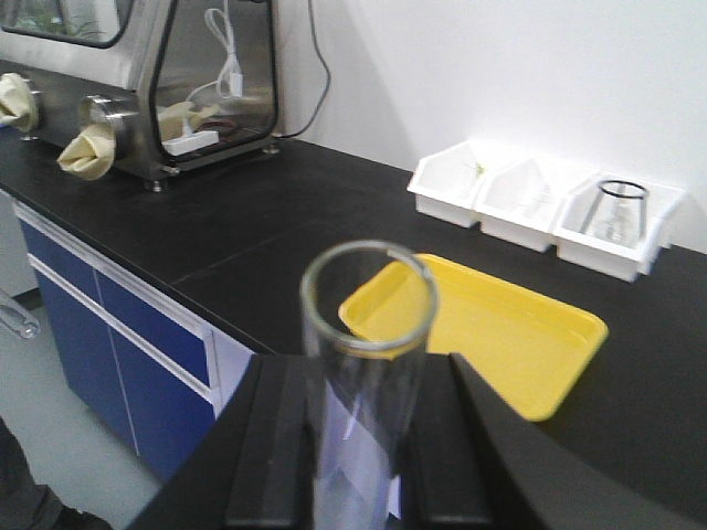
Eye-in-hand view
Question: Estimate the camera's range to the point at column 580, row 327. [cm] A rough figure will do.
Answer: 79 centimetres, roughly.

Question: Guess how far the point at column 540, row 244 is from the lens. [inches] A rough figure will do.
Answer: Roughly 40 inches from the viewpoint.

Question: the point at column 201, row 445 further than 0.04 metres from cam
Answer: yep

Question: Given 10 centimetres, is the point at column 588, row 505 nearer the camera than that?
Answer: yep

